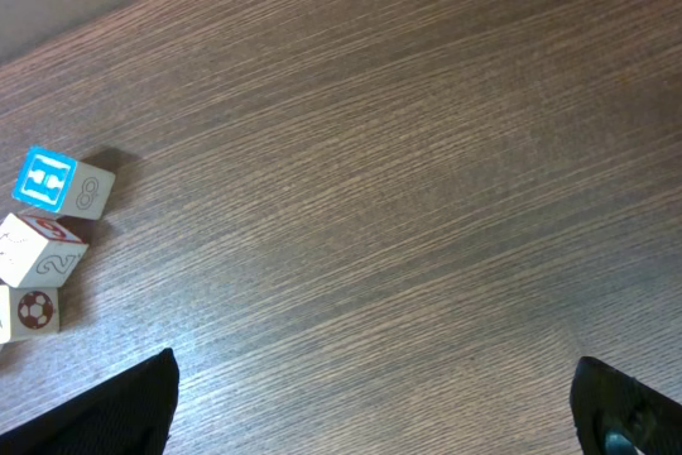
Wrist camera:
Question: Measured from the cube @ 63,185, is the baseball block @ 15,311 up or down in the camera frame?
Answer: Down.

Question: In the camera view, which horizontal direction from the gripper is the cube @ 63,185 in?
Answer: Left.

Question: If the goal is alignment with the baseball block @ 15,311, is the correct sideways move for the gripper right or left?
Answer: Left.

